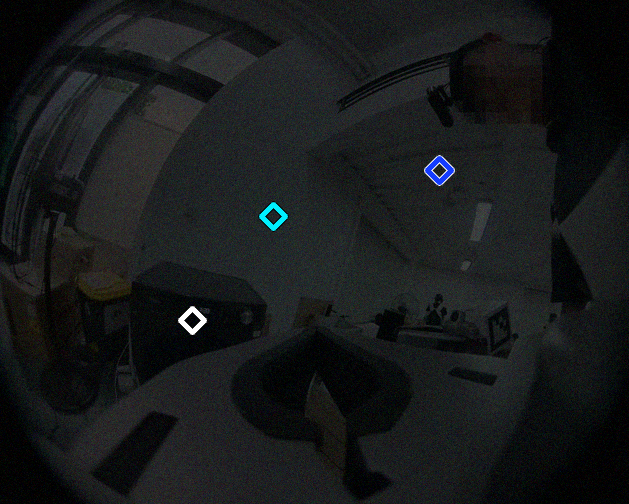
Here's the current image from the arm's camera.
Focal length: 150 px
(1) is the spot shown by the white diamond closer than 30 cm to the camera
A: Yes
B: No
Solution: B
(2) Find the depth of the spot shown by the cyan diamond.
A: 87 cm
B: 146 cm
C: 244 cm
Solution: B
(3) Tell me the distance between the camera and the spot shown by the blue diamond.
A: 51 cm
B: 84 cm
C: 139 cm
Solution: C
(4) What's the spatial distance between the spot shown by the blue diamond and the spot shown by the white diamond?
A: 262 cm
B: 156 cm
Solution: A
